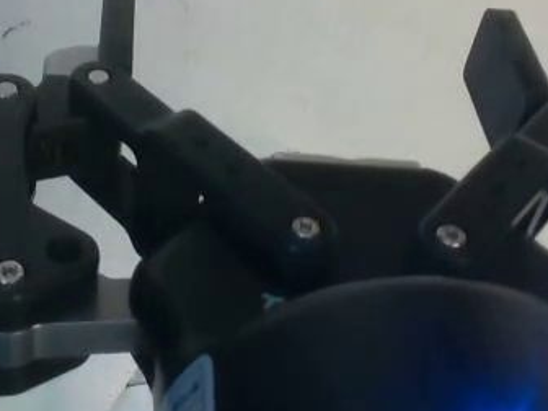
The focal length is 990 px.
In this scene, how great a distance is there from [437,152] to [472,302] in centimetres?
40.8

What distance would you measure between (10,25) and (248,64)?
0.372ft

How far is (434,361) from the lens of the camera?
0.11 meters

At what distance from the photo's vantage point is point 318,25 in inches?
18.18

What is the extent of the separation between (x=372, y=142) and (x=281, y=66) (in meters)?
0.07

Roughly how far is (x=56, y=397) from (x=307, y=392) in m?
0.55

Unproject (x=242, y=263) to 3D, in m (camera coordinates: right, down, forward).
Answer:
(-0.005, 0.008, 0.142)

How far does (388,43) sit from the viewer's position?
1.553ft

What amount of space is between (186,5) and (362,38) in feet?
0.28

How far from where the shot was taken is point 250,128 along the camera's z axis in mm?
500

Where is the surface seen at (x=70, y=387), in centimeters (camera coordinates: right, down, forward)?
(-12.9, 11.6, 63.1)

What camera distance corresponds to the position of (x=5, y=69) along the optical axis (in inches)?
18.08

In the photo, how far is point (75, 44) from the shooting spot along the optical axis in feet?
1.49

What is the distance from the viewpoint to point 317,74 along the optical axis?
0.48 meters

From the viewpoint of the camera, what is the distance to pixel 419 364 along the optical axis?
11.3cm

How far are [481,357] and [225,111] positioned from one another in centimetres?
38.4

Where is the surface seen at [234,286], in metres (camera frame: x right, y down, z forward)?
(-0.006, 0.011, 0.138)

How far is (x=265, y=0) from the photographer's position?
44.9cm
